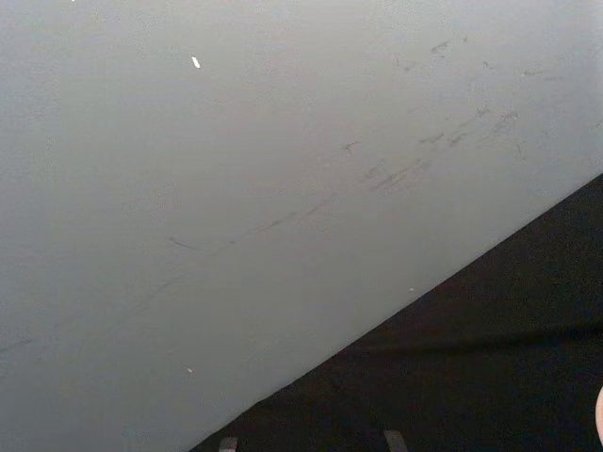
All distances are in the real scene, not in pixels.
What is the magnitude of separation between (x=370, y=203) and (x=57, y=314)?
341 mm

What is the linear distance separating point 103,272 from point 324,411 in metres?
0.241

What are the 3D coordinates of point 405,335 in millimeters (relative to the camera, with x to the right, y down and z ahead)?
(92, 104, 333)

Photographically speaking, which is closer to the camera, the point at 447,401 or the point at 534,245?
the point at 447,401

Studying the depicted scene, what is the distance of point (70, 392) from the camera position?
364 mm

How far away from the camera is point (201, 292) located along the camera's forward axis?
0.389 m

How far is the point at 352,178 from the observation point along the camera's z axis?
423mm

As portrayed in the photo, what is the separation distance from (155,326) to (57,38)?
0.278 m

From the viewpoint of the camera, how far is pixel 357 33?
0.395m

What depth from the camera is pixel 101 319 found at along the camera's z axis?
0.361m

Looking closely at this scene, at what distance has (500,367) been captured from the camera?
0.313m

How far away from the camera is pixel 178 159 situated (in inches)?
14.12

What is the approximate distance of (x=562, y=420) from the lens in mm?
283

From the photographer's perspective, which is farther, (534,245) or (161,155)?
(534,245)

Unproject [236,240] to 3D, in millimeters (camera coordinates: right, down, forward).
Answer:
(-71, 21, 392)

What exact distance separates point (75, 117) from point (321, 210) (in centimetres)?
25.3

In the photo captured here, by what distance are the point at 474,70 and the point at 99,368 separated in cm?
53.8

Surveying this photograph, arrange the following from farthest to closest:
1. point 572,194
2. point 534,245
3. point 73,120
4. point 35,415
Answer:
1. point 572,194
2. point 534,245
3. point 35,415
4. point 73,120

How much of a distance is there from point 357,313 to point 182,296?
0.188 metres

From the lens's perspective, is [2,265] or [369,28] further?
[369,28]

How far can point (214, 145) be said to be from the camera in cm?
36.7

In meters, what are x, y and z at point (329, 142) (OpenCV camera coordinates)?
(0.029, -0.085, 0.406)

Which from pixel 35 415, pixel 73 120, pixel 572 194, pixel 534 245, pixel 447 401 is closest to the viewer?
pixel 447 401
